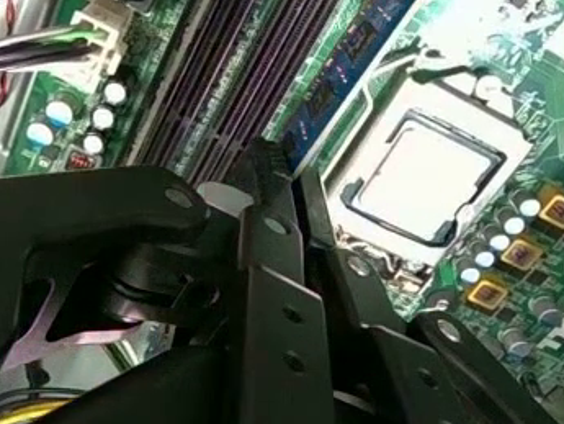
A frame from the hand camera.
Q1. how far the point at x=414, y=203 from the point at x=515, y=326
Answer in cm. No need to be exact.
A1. Straight line: 7 centimeters.

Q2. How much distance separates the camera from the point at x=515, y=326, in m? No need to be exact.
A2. I'd say 0.24 meters.

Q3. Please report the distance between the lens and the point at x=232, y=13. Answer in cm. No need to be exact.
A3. Looks like 18 centimeters.

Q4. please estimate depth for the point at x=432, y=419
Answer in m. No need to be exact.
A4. Approximately 0.09 meters.

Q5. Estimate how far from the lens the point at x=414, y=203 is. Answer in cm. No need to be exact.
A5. About 21 centimeters from the camera.

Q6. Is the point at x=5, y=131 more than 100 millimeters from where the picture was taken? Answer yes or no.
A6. yes

